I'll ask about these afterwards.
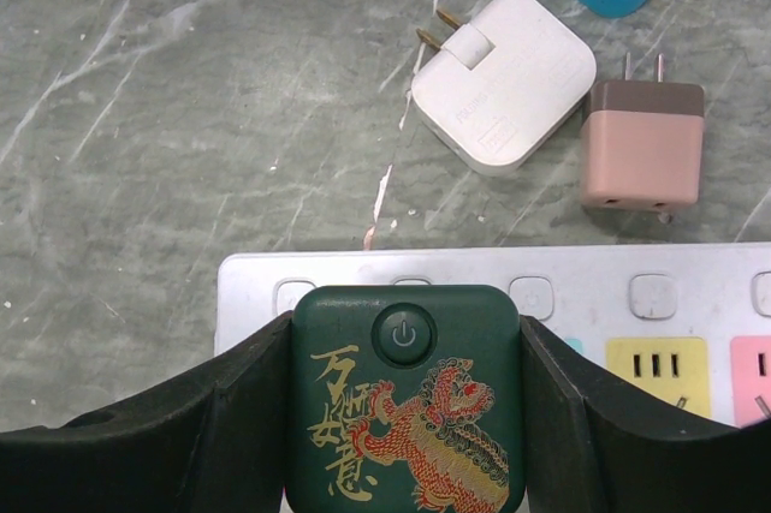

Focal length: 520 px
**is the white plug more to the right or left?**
right

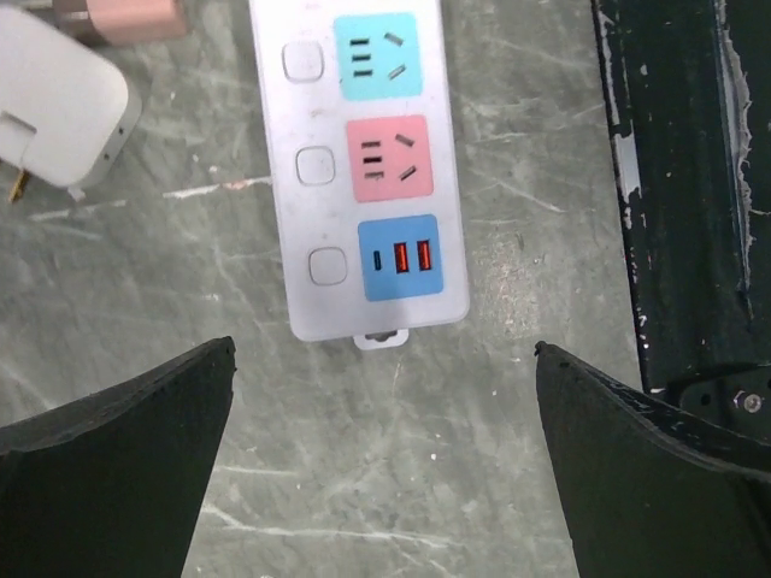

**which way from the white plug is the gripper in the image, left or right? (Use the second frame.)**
right

